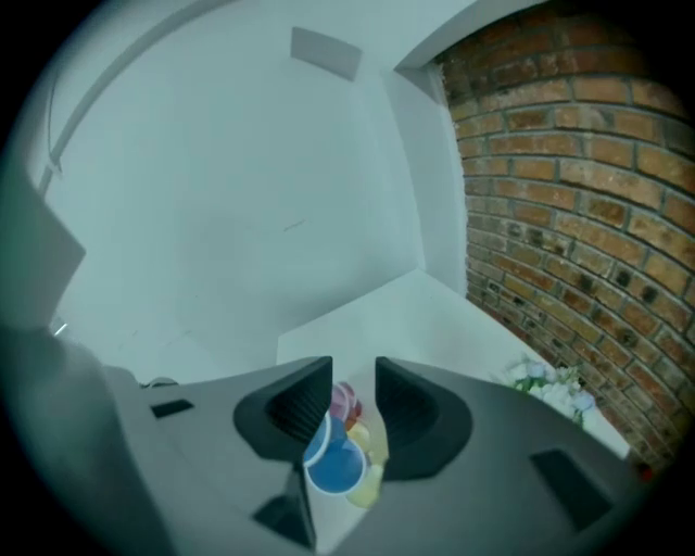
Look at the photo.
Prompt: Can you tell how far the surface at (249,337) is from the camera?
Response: 64.0 centimeters

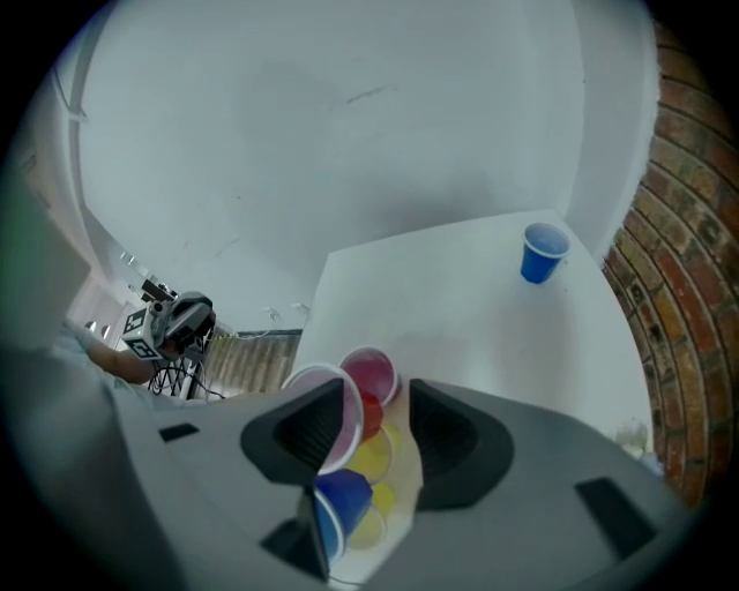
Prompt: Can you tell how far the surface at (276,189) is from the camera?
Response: 42.8 centimeters

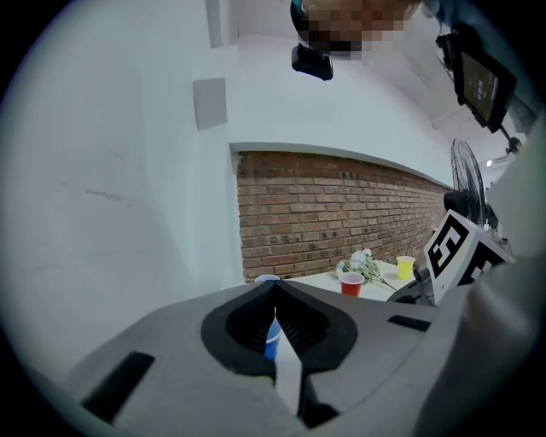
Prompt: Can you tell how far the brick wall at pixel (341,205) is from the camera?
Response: 81.7 centimeters

